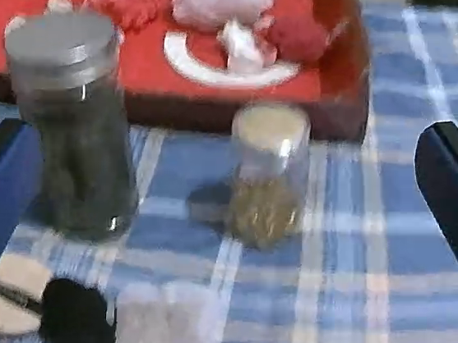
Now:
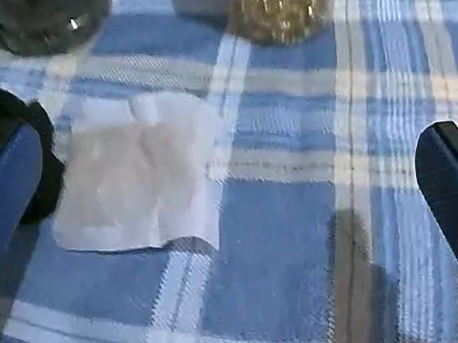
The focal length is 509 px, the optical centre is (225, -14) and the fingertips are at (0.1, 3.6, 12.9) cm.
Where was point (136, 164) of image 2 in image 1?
[163, 329]
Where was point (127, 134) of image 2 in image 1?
[156, 309]
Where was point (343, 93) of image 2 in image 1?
[303, 287]
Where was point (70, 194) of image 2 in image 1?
out of view
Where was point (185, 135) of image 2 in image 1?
[195, 312]
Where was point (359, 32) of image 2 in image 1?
[320, 240]
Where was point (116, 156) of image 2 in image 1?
[149, 323]
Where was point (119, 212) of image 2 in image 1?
out of view
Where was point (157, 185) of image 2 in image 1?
out of view
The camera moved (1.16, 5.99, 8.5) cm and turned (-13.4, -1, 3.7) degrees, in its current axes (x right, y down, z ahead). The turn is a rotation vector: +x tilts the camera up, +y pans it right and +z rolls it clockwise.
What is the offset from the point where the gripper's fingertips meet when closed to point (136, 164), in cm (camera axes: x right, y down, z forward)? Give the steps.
In image 1: (163, 329)
Lens distortion: significant, but it mostly cancels in the depth
Without the rotation = (163, 329) rotated by (13.4, 1, -3.7) degrees = (195, 179)
Disparity in x = 195 - 136 = 59 px
Pixels from centre = 195 - 225 = -30 px
Depth = (focal length * move right - pixels from centre * move ahead) / disparity = (509 * 1.16 - (-30) * 8.5) / 59 = (590.44 - (-255)) / 59 = 845.44 / 59 = 14.3 cm
Right of the camera: about -2.7 cm
Down from the camera: about 5.3 cm
Offset = (right, down, depth) - fingertips = (-2.7, 5.3, 14.3) - (0.1, 3.6, 12.9) = (-2.8, 1.7, 1.4) cm
Would closing now pinch that exact spot? no
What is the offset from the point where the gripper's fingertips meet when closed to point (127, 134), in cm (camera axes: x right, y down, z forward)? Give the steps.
In image 1: (156, 309)
Lens distortion: too large to triangulate
Estimated depth: about 16.4 cm
Right of the camera: about -3.3 cm
Down from the camera: about 5.0 cm
Offset = (right, down, depth) - fingertips = (-3.3, 5.0, 16.4) - (0.1, 3.6, 12.9) = (-3.4, 1.4, 3.5) cm
Would closing now pinch that exact spot? no
